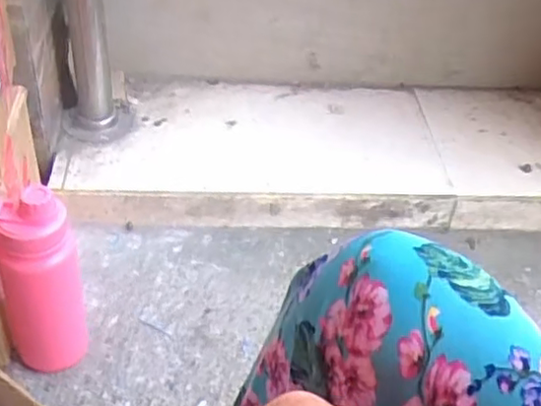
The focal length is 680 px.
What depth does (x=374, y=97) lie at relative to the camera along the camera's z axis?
1.204 m

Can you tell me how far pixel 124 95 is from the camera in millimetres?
1180

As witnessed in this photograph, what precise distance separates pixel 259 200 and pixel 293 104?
0.264 metres

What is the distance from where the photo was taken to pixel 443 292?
31.7 cm

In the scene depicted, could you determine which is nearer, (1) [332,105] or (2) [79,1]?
(2) [79,1]

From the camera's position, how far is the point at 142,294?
0.890 metres

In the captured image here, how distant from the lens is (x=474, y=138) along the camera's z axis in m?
1.111

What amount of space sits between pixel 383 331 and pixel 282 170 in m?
0.896

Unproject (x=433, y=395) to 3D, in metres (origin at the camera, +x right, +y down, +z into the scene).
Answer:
(0.074, 0.088, 0.309)

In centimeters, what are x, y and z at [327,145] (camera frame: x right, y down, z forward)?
(10.0, -10.1, 118.4)

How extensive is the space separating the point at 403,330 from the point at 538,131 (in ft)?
3.009

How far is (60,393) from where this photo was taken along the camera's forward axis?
776 mm

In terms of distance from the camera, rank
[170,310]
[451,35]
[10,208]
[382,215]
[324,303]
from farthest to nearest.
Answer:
[451,35]
[382,215]
[170,310]
[10,208]
[324,303]

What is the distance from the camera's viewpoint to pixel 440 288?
0.318 m

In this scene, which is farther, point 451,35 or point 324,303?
point 451,35

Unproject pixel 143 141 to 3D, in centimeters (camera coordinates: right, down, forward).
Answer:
(-19.8, -9.6, 106.1)

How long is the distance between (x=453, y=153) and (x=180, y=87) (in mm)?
493

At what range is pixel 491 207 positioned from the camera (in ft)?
3.264

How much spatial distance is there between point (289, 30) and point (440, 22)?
25.8 centimetres

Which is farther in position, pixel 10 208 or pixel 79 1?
pixel 79 1

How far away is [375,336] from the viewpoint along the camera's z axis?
0.314 meters

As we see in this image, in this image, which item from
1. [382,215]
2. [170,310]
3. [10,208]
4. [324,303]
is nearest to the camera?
[324,303]

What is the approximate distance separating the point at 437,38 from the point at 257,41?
31.2cm
